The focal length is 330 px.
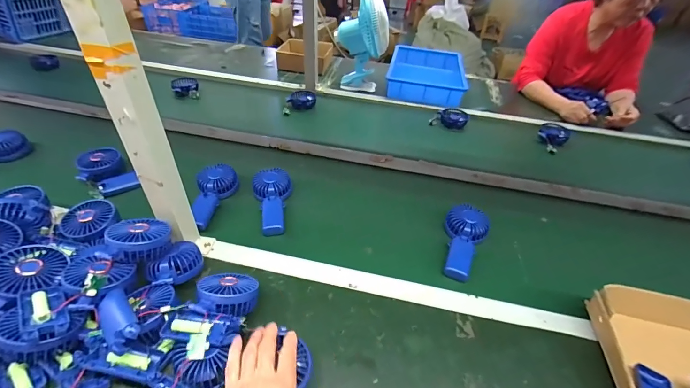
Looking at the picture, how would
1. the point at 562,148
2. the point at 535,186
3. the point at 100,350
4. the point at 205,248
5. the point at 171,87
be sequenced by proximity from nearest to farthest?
the point at 100,350, the point at 205,248, the point at 535,186, the point at 562,148, the point at 171,87

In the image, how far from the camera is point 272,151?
2.950ft

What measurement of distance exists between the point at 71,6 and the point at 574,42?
149.7 centimetres

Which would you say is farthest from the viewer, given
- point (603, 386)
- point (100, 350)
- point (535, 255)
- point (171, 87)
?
point (171, 87)

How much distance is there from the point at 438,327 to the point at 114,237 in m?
0.51

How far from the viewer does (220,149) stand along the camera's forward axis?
2.869ft

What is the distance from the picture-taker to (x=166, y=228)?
52.7 cm

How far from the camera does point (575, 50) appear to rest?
4.145ft

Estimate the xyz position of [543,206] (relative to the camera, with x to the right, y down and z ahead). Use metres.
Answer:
(0.544, 0.035, 0.893)

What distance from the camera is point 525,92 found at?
49.85 inches

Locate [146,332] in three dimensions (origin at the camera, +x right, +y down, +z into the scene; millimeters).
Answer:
(-268, 186, 440)

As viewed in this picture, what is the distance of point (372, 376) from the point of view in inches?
17.79

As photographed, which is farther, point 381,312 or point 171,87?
point 171,87

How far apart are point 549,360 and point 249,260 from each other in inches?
19.92

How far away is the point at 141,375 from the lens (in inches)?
15.79

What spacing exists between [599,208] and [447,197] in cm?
39.7

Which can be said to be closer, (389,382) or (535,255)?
(389,382)

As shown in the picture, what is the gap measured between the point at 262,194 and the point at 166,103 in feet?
1.96

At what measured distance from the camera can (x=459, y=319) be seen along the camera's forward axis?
52.6 centimetres

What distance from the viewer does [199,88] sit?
3.736 ft

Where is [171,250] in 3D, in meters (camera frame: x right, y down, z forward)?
(-0.284, 0.092, 0.533)

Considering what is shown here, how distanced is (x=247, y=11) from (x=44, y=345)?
250.0cm

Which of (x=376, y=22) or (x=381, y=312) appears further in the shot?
(x=376, y=22)
